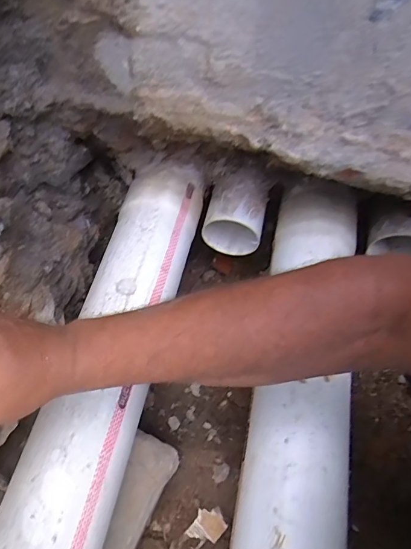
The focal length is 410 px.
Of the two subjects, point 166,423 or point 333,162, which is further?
point 166,423

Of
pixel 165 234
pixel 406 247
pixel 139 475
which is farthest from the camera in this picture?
pixel 406 247

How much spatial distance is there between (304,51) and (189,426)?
18.93 inches

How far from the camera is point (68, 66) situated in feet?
1.496

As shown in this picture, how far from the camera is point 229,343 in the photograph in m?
0.284

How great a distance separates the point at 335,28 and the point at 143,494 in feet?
1.727

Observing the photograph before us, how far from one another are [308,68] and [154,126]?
17.9 centimetres

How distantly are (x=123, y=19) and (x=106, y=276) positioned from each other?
0.281 metres

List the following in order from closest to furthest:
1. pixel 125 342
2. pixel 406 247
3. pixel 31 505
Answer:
1. pixel 125 342
2. pixel 31 505
3. pixel 406 247

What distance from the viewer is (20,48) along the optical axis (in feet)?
1.430

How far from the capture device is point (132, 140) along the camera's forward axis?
0.539 meters

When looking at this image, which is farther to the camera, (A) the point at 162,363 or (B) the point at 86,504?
(B) the point at 86,504

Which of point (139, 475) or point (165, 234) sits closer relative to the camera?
point (139, 475)

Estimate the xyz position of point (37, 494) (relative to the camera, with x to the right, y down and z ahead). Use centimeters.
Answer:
(-16.1, 21.1, 37.4)

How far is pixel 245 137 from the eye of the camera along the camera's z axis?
1.562 ft

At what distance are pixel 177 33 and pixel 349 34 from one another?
158 mm

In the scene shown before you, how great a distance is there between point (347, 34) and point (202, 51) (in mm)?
132

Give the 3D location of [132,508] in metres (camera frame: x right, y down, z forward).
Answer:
(-0.088, 0.278, 0.476)

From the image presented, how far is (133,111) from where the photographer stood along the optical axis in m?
0.482

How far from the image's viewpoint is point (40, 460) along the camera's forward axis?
39.0 cm

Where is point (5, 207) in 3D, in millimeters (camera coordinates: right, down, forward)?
(-232, -77, 461)

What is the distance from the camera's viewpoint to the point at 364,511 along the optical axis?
2.064 feet

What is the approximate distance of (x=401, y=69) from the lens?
401mm
